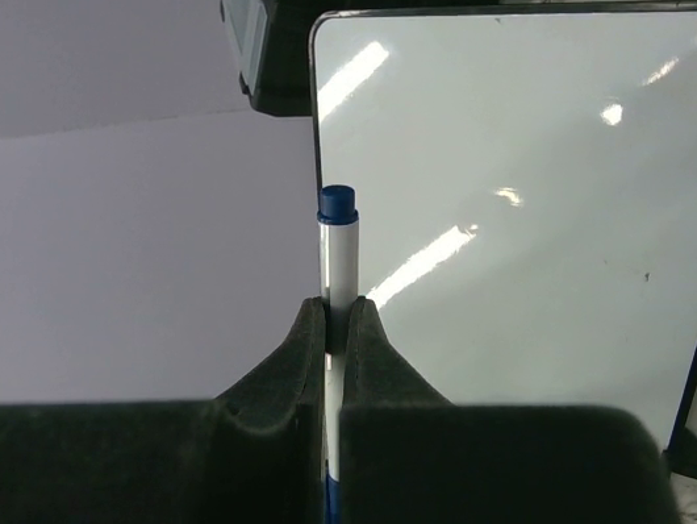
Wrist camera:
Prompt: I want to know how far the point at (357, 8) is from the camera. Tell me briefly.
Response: Close to 390 millimeters.

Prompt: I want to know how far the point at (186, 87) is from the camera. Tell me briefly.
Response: Close to 800 millimeters.

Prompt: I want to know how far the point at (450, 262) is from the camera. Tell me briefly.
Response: Close to 390 millimeters.

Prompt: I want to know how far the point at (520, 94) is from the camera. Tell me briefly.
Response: Close to 312 millimeters.

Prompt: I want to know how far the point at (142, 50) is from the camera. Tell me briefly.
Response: Close to 697 millimeters.

